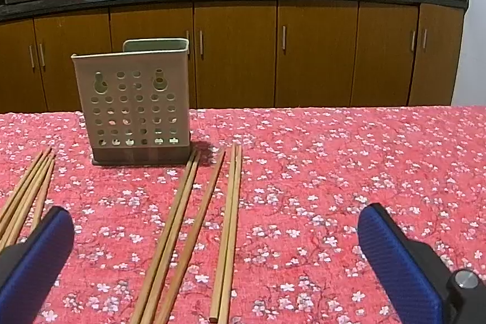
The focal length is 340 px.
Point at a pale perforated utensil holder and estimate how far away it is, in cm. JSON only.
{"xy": [134, 94], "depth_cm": 37.6}
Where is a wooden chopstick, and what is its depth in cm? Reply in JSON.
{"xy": [183, 262], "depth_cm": 26.7}
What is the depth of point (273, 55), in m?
1.55
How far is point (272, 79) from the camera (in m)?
1.60
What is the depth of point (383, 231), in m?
0.09
